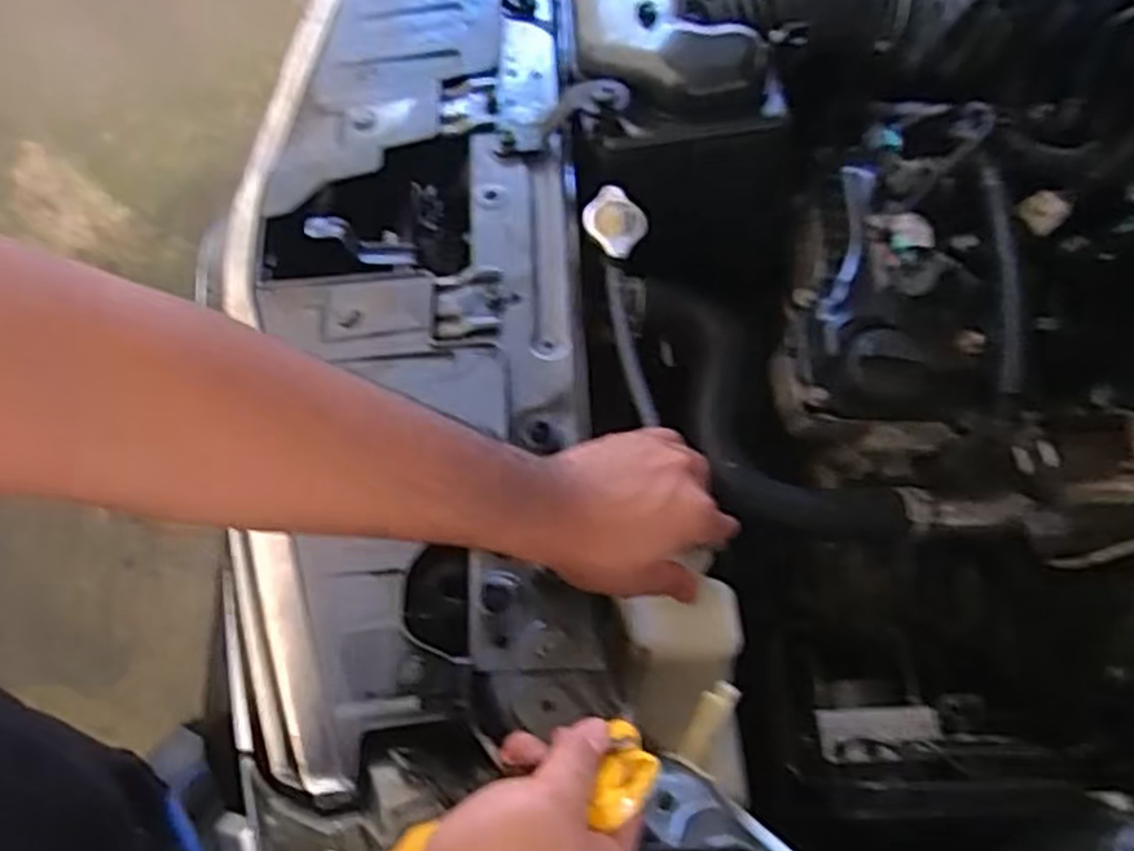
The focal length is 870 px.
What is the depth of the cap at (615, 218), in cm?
63.1
